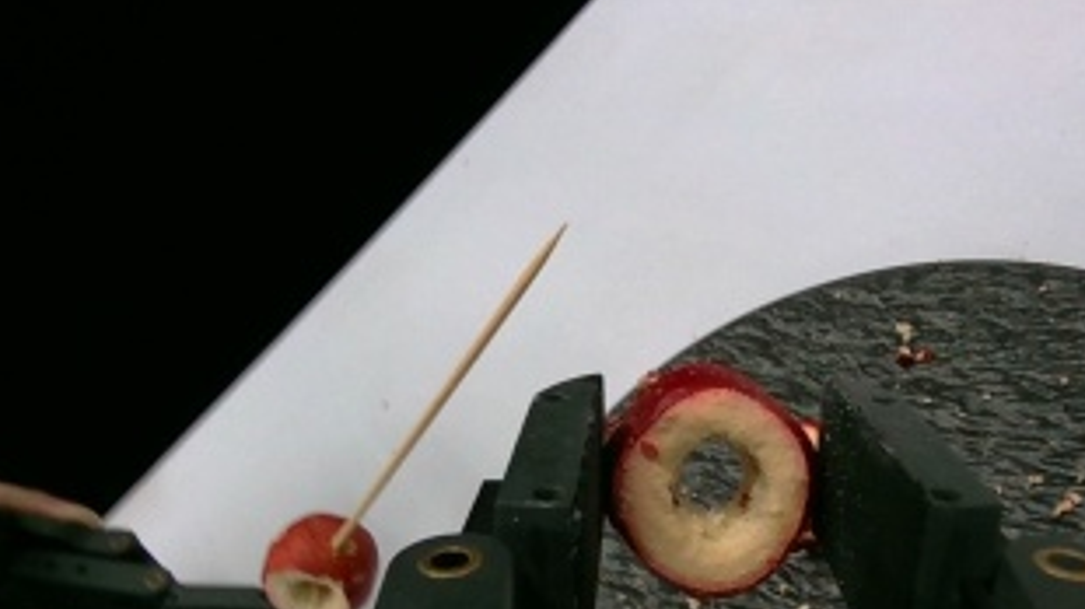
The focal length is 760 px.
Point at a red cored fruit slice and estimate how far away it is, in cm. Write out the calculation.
Pixel: (708, 547)
Edges: (620, 417), (793, 542)
Size in the image = √((793 − 620)² + (542 − 417)²) = 213 px
True size ≈ 2.9 cm
Distance from the camera = focal length × true size ÷ size in the image = 760 × 2.9 ÷ 213 = 10.3 cm
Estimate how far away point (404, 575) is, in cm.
6.9
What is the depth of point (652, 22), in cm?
46.3
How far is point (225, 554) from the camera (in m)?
0.360
